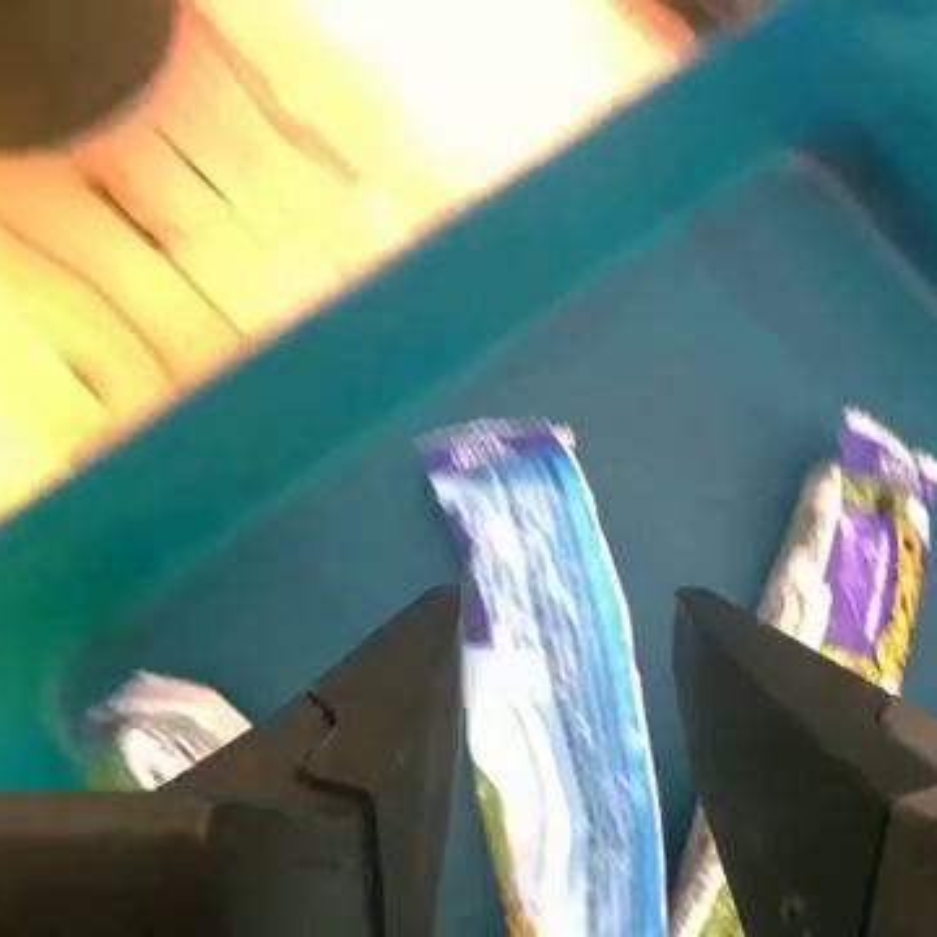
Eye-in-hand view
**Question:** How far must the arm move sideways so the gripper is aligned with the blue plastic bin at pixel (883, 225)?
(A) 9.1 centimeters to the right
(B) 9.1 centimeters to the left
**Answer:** (A)

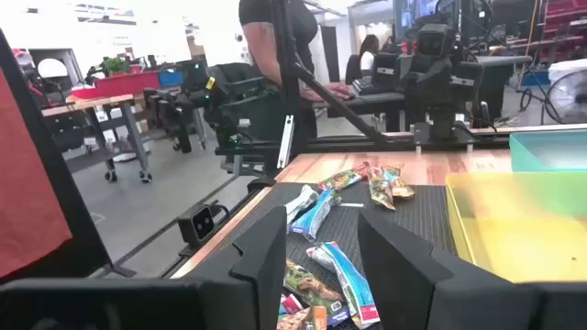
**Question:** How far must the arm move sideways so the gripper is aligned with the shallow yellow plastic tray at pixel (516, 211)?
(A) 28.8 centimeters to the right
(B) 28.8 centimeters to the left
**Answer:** (A)

